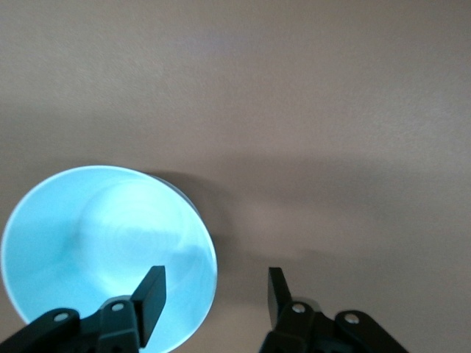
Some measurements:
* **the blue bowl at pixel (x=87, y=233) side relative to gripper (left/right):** Left
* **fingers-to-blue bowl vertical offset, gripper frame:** Up by 1.7 cm
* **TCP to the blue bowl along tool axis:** 3.4 cm
